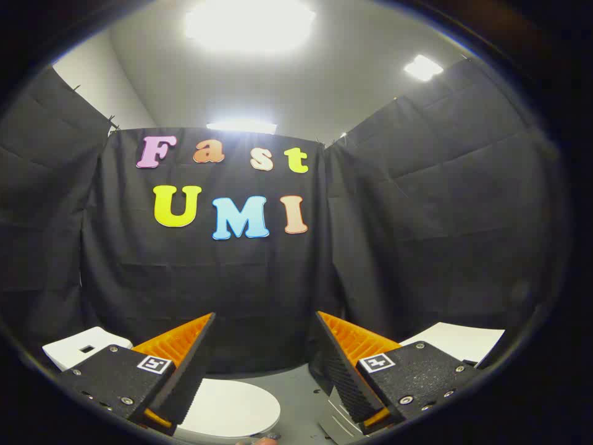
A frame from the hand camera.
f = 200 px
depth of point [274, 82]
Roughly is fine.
I'd estimate 2.1 meters.
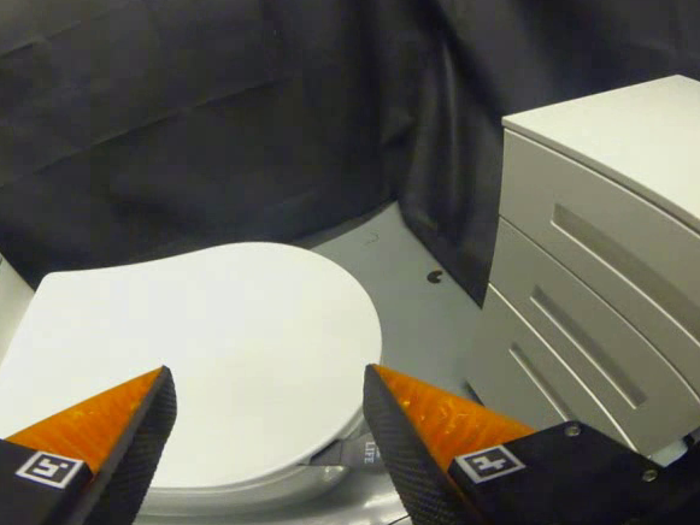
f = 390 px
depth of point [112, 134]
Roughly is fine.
I'd estimate 0.9 meters.
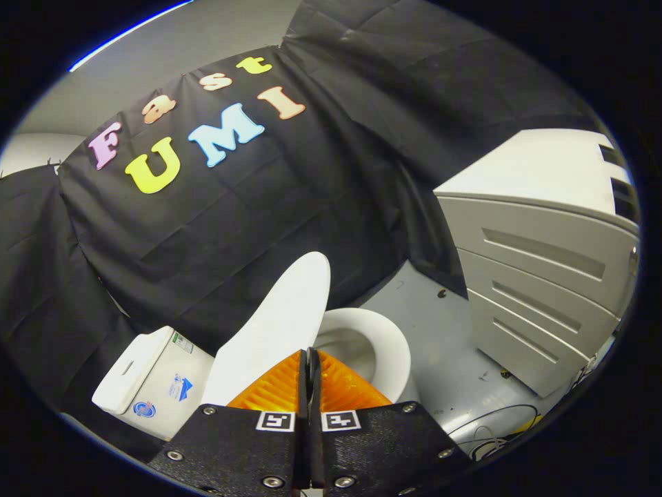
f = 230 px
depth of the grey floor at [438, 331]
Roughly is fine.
I'd estimate 0.7 meters.
